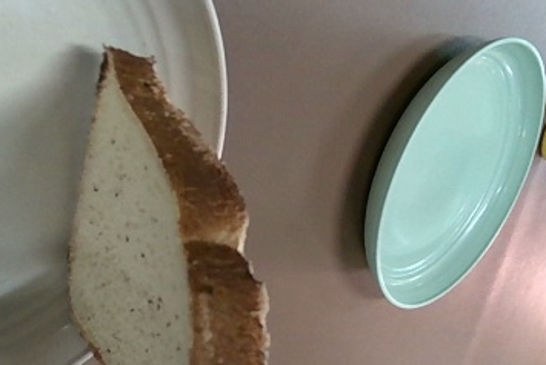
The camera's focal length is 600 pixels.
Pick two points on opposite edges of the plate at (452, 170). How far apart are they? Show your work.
Actual size ≈ 18.9 cm
Edges: (389, 298), (518, 39)
Size in pixels = sqrt((518 - 389)^2 + (298 - 39)^2) = 289 px
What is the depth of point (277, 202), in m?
0.327
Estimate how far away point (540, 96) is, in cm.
43.8
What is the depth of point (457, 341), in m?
0.621
